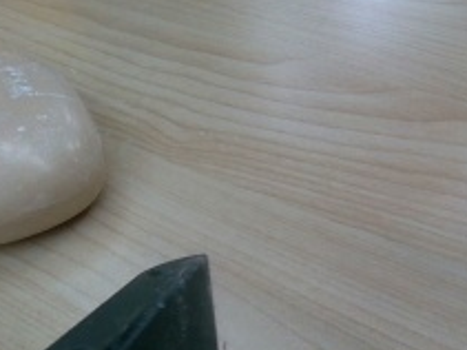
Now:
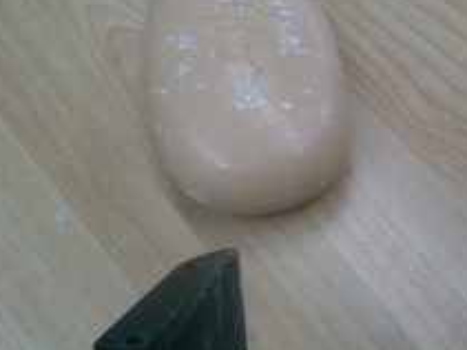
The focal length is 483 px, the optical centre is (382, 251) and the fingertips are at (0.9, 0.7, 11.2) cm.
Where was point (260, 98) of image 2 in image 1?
out of view
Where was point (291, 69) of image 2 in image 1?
[24, 106]
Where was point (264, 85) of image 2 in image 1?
out of view
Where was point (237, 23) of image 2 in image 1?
out of view
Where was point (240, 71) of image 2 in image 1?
out of view
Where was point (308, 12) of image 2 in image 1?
[41, 72]
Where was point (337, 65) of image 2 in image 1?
[76, 101]
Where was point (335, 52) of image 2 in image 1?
[74, 95]
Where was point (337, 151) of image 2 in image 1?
[84, 159]
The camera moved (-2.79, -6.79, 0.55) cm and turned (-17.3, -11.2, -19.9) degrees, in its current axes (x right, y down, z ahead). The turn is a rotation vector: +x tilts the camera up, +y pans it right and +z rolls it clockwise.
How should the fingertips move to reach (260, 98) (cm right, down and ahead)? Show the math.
In image 1: out of view, so can't triangulate
Estimated depth: about 12.9 cm
Right of the camera = (x - centre x) * depth / focal length = (260 - 382) * 12.9 / 483 = -3.3 cm
Down from the camera = (y - centre y) * depth / focal length = (98 - 251) * 12.9 / 483 = -4.1 cm
From the fingertips = (right, down, depth) - fingertips = (-3.3, -4.1, 12.9) - (0.9, 0.7, 11.2) = (-4.2, -4.8, 1.7) cm
Between the fingers? no
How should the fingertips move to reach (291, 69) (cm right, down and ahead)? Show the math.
In image 1: (24, 106)
Lens distortion: small
Corrected for the turn = (24, 106) rotated by (17.3, 11.2, 19.9) degrees = (200, -157)
Disparity in y = -157 - 69 = -226 px
Pixels from centre = -157 - 251 = -408 px
Depth = (focal length * move down - pixels from centre * move ahead) / disparity = (483 * (-6.79) - (-408) * 0.55) / (-226) = (-3279.57 - (-224.4)) / (-226) = -3055.17 / (-226) = 13.5 cm
Right of the camera = (x - centre x) * depth / focal length = (291 - 382) * 13.5 / 483 = -2.5 cm
Down from the camera = (y - centre y) * depth / focal length = (69 - 251) * 13.5 / 483 = -5.1 cm
From the fingertips = (right, down, depth) - fingertips = (-2.5, -5.1, 13.5) - (0.9, 0.7, 11.2) = (-3.4, -5.8, 2.3) cm
Between the fingers? no
